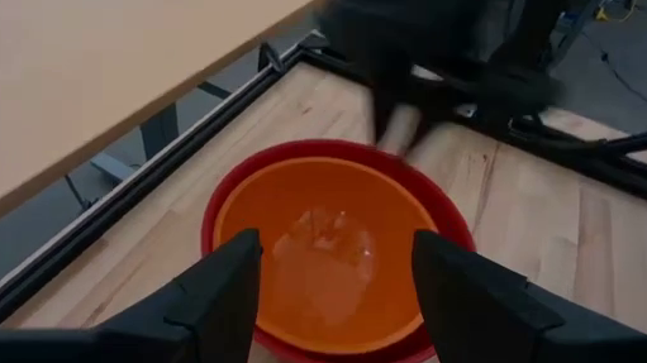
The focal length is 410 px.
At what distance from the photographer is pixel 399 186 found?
455mm

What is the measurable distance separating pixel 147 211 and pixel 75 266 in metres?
0.100

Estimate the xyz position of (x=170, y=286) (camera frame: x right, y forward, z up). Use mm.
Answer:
(-27, 71, -18)

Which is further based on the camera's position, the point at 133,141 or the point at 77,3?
the point at 77,3

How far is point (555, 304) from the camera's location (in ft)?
0.226

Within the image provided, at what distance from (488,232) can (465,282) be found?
52.9 centimetres

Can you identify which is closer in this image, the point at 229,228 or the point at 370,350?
the point at 370,350

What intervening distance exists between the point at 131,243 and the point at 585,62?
11.910 feet

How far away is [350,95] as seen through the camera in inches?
29.23

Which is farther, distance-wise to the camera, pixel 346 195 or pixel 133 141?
pixel 133 141

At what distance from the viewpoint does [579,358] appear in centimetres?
5.3

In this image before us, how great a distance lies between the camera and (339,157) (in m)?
0.476

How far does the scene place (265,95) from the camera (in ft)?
2.298

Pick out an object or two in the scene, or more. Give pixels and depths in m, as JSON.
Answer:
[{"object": "orange bowl", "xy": [331, 252], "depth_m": 0.467}]

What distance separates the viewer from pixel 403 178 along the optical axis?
0.468m

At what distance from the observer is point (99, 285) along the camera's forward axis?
0.422 metres

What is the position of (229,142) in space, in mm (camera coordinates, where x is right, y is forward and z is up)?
(-140, 606, 59)

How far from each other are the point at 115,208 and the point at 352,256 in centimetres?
28.4
